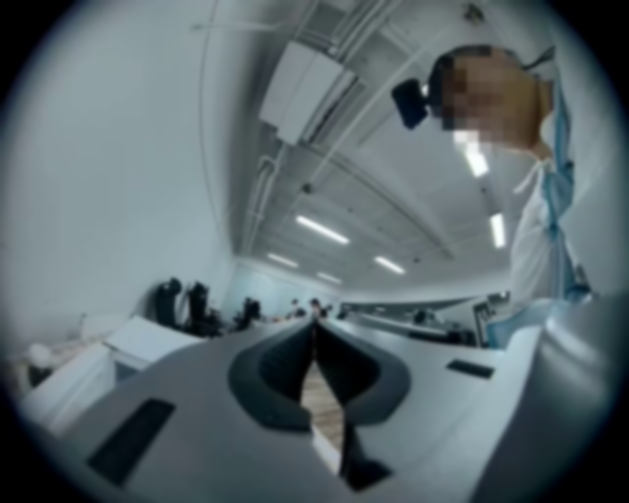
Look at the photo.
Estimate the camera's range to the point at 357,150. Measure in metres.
2.0 m
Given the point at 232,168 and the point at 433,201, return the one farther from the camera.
The point at 433,201
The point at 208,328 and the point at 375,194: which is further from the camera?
The point at 375,194
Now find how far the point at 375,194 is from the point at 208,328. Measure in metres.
3.7 m
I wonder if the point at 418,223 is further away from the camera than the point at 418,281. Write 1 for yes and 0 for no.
0
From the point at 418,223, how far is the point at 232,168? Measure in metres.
3.7 m
